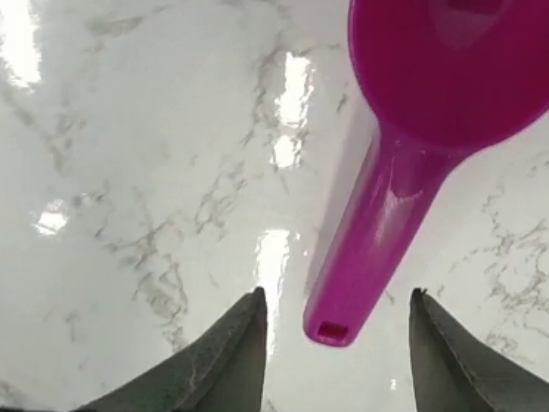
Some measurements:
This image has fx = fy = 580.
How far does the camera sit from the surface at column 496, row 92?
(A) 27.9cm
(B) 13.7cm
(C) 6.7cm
B
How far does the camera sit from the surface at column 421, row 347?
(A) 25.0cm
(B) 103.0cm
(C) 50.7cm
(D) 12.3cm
D
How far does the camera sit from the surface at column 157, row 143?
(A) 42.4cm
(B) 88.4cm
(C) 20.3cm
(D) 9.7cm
C
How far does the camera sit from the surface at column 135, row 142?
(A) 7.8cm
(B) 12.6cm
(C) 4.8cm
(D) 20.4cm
D
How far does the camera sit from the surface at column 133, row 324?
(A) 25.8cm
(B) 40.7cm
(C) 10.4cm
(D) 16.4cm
A
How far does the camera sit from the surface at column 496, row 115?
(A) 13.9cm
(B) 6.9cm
A
